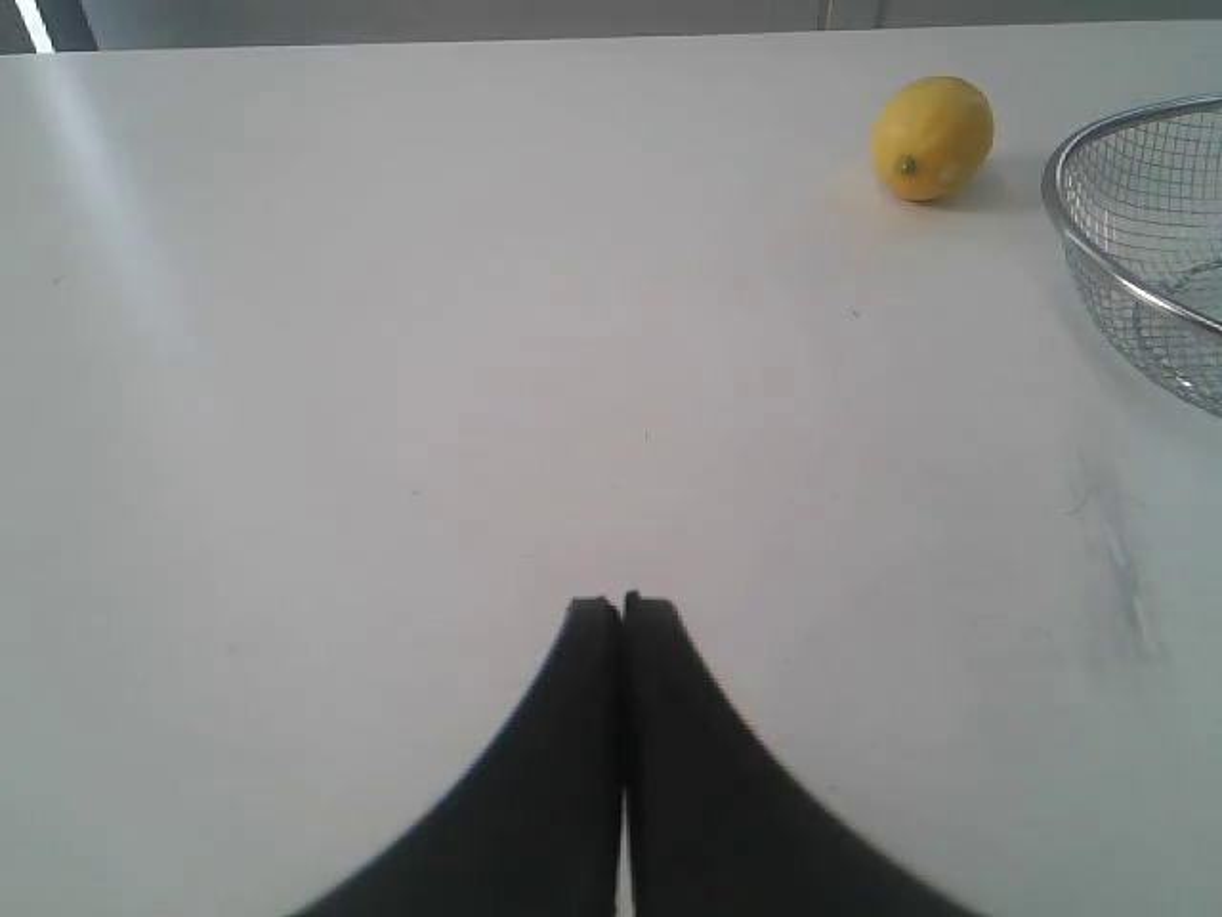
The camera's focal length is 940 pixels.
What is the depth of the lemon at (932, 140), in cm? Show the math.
Physical size ≈ 6.0 cm
Endpoints: (932, 77), (932, 201)
Size in pixels = 201 - 77 = 124 px
Distance from the camera = focal length × physical size / size in pixels = 940 × 6.0 / 124 = 45.5 cm
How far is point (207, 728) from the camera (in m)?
0.259
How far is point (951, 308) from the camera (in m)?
0.418
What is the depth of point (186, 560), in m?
0.307
